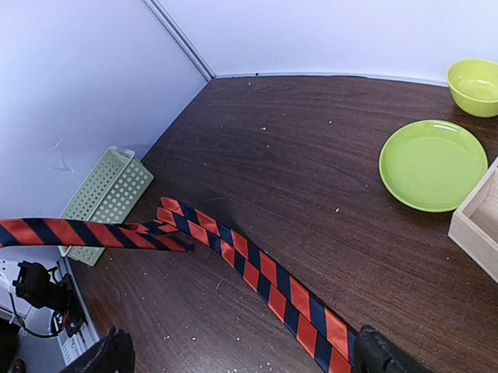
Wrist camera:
### how much left or right till im lined up with the green plate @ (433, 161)
[a] right 26 cm
[b] left 26 cm
[a] right 26 cm

### How far to the left or right of where the gripper is pointing is the wooden box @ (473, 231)?
[a] left 22 cm
[b] right 22 cm
[b] right 22 cm

